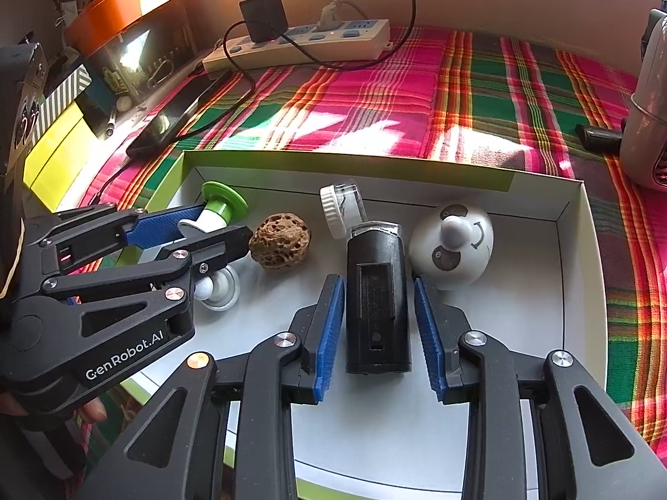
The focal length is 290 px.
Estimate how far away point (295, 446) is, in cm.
9.4
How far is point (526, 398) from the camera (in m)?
0.06
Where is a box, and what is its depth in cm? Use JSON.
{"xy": [379, 441], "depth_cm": 9.5}
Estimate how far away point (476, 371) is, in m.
0.07
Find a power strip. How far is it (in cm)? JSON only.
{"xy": [358, 40], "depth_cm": 26.6}
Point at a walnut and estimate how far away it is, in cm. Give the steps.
Location: (279, 244)
Endpoints: (260, 224), (302, 260)
Size in pixels = √((302 - 260)² + (260 - 224)²) = 55 px
Physical size ≈ 2.6 cm
Depth = focal length × physical size / size in pixels = 290 × 2.6 / 55 = 13.7 cm
